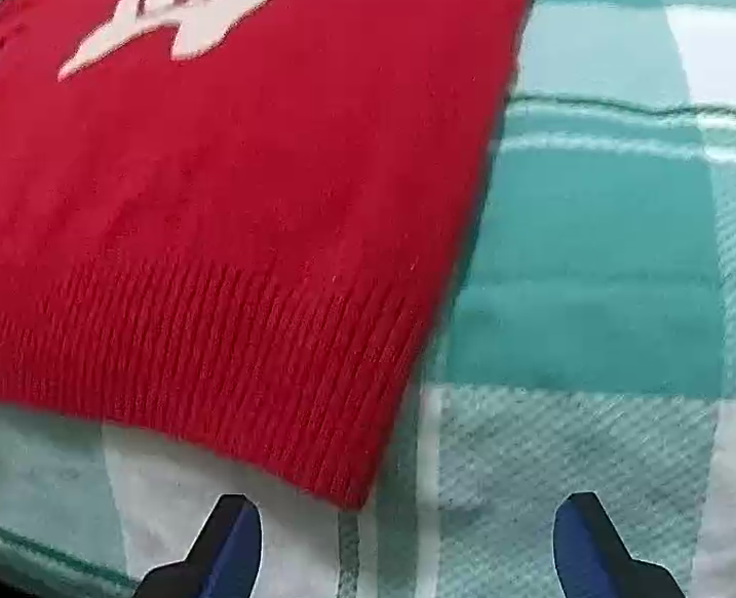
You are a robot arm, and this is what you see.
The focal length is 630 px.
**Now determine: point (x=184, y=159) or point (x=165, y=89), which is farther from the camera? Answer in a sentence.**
Comparing how far point (x=184, y=159) and point (x=165, y=89) are from the camera, the farther is point (x=165, y=89).

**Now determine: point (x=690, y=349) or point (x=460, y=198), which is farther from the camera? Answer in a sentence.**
Comparing how far point (x=690, y=349) and point (x=460, y=198) are from the camera, the farther is point (x=460, y=198).

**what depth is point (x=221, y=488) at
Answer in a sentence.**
The depth of point (x=221, y=488) is 6.6 inches.

